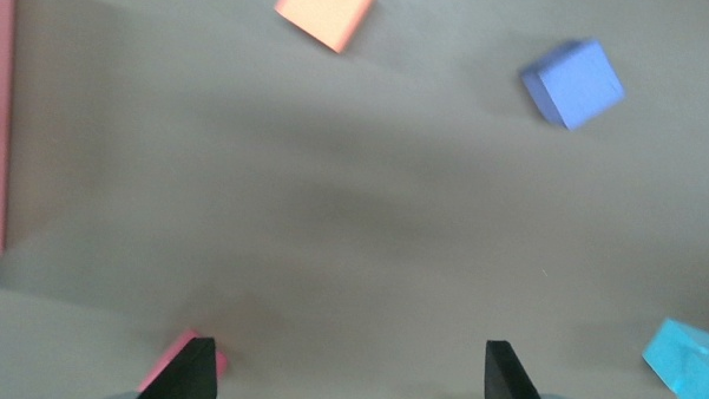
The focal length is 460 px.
How far past the fingertips, in the pointing direction, is the blue block at x=572, y=84? [centimetres] 25.1
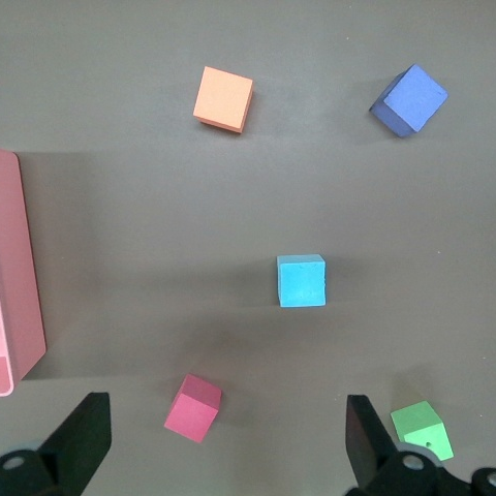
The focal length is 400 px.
How far past the fingertips, in the pointing direction, is the pink-red cube at x=195, y=405? [centimetres] 37.8
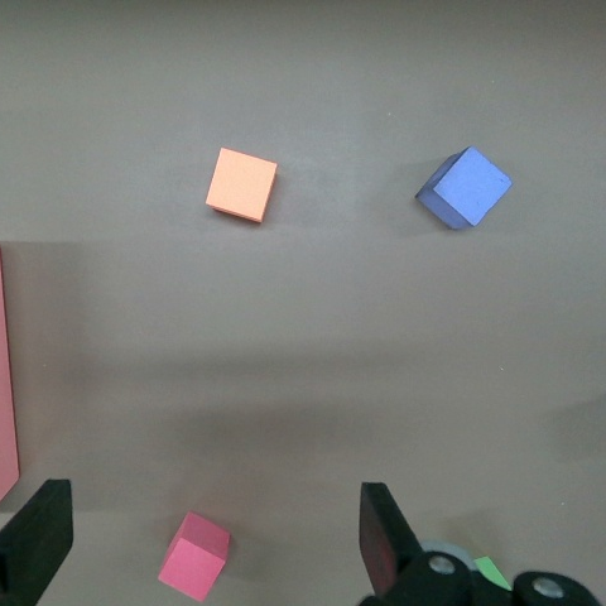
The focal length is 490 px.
How far past the fingertips, in the pointing direction, is the blue block at x=467, y=183? [centimetres] 34.7
